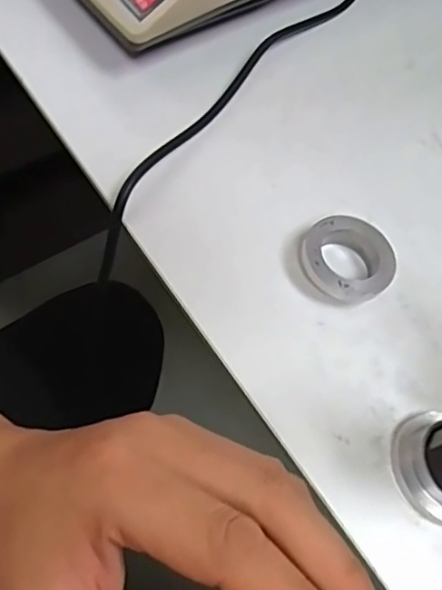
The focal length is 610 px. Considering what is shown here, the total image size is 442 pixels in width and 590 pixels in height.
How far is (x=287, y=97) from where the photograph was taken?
40.5 centimetres

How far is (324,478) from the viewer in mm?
310

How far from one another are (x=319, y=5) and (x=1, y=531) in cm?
42.1

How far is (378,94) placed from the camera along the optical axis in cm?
42.6

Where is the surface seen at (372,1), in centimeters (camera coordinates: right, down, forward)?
(12.1, -23.4, 47.6)

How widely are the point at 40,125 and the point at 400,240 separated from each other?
56.2cm

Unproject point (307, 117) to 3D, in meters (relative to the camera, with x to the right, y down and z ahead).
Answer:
(0.057, -0.119, 0.405)

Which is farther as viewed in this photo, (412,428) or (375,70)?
(375,70)

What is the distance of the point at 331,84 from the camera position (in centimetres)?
41.9

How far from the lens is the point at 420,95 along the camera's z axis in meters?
0.439

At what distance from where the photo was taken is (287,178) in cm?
38.4

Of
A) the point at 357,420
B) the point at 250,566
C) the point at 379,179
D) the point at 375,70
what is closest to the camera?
the point at 250,566

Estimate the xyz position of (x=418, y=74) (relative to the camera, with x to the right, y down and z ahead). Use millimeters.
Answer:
(145, -163, 451)

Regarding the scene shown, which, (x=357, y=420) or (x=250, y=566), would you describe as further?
(x=357, y=420)

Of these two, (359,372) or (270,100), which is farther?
(270,100)

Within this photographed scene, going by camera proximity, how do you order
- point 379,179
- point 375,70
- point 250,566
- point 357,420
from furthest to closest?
point 375,70
point 379,179
point 357,420
point 250,566

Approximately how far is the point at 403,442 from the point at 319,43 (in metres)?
0.278

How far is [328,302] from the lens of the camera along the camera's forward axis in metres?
0.351

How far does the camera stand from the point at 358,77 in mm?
429

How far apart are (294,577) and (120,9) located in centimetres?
32.5

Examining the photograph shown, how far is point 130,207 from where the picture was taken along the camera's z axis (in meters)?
0.348

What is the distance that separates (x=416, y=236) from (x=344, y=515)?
0.168m

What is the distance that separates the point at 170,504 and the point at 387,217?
0.819ft
